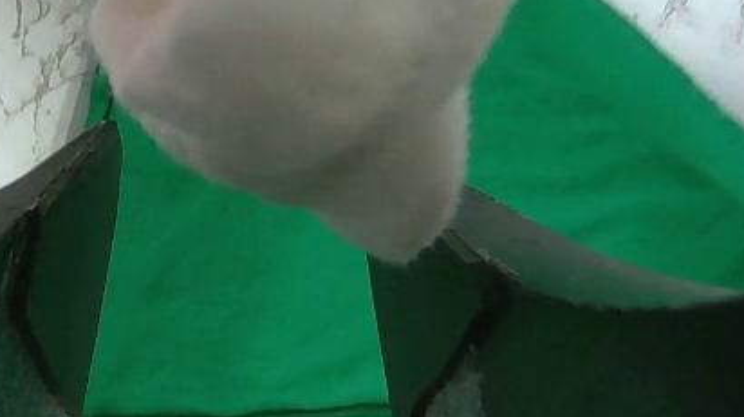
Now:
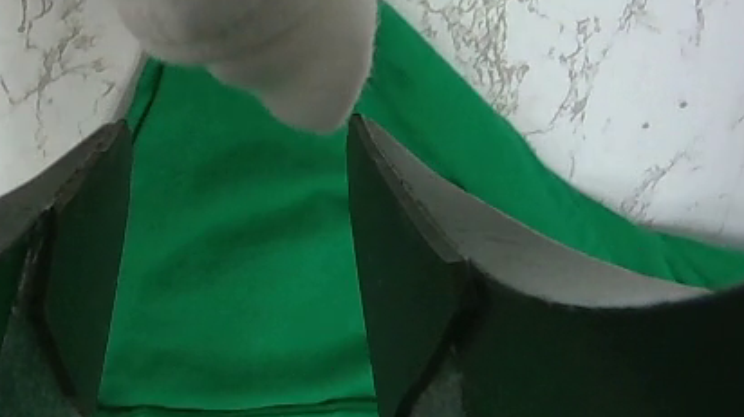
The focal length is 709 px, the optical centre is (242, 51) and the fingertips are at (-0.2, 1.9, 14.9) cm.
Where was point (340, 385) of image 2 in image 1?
[350, 391]
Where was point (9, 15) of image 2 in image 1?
[3, 20]
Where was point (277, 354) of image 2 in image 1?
[282, 360]
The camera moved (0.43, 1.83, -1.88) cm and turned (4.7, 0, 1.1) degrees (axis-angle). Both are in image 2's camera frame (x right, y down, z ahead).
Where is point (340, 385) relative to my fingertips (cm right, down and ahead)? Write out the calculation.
Match in image 1: (350, 391)
Lens distortion: small
With the camera's turn undone = (350, 391) rotated by (-4.7, 0, -1.1) degrees = (362, 463)
Parallax in y = 463 - 385 = 78 px
Pixels from centre = 463 - 51 = 412 px
Depth = (focal length * move down - pixels from centre * move ahead) / parallax = (709 * 1.83 - 412 * (-1.88)) / 78 = (1297.47 - (-774.56)) / 78 = 2072.03 / 78 = 26.6 cm
Right of the camera = (x - centre x) * depth / focal length = (340 - 242) * 26.6 / 709 = 3.7 cm
Down from the camera = (y - centre y) * depth / focal length = (385 - 51) * 26.6 / 709 = 12.5 cm
From the fingertips = (right, down, depth) - fingertips = (3.7, 12.5, 26.6) - (-0.2, 1.9, 14.9) = (3.9, 10.6, 11.7) cm
Would the fingertips close on that exact spot? no
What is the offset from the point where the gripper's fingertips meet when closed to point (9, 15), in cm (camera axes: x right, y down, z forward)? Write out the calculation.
Match in image 1: (3, 20)
Lens distortion: small
With the camera's turn undone = (3, 20) rotated by (-4.7, 0, -1.1) degrees = (3, 83)
Parallax in y = 83 - 15 = 68 px
Pixels from centre = 83 - 51 = 32 px
Depth = (focal length * move down - pixels from centre * move ahead) / parallax = (709 * 1.83 - 32 * (-1.88)) / 68 = (1297.47 - (-60.16)) / 68 = 1357.63 / 68 = 20.0 cm
Right of the camera = (x - centre x) * depth / focal length = (9 - 242) * 20.0 / 709 = -6.6 cm
Down from the camera = (y - centre y) * depth / focal length = (15 - 51) * 20.0 / 709 = -1.0 cm
From the fingertips = (right, down, depth) - fingertips = (-6.6, -1.0, 20.0) - (-0.2, 1.9, 14.9) = (-6.4, -2.9, 5.1) cm
Would the fingertips close on that exact spot? no
